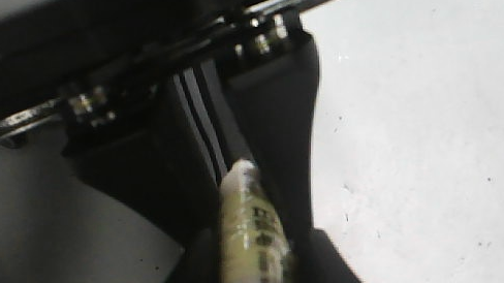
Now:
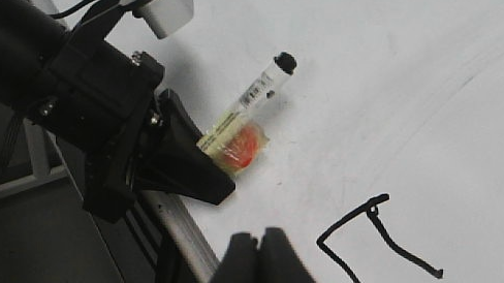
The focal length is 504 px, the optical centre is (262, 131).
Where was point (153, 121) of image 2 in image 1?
moved
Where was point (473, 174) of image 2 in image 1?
out of view
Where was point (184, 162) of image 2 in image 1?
moved
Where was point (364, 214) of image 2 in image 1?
out of view
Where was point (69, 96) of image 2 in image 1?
moved
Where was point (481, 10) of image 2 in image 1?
out of view
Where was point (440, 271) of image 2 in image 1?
out of view
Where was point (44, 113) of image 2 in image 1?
moved
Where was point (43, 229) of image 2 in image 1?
hidden
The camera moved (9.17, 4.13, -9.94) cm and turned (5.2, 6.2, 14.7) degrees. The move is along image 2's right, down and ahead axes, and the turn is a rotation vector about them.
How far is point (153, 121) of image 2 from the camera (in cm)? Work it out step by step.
Same point in image 1: it moved, so can't triangulate
Estimated depth ≈ 30.3 cm
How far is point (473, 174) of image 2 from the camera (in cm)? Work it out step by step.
Same point in image 1: out of view, so can't triangulate
Estimated depth ≈ 29.1 cm
